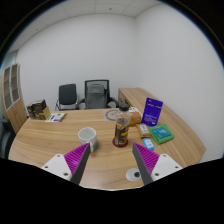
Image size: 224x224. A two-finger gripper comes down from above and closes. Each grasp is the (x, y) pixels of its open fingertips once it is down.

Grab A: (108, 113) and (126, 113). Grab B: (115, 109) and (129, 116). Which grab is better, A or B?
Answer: B

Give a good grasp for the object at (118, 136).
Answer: [[114, 112], [131, 112]]

